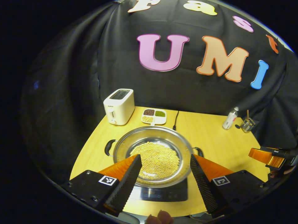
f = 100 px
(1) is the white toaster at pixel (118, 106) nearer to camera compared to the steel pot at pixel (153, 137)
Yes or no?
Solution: No.
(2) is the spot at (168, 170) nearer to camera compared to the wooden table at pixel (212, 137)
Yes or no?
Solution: Yes.
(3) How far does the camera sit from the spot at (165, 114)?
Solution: The camera is 65.5 cm from the spot at (165, 114).
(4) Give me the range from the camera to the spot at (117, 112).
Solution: 49.9 cm, roughly.
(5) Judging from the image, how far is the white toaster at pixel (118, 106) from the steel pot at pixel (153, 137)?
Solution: I get 24.1 cm.
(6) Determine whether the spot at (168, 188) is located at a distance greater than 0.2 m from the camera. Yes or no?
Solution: Yes.
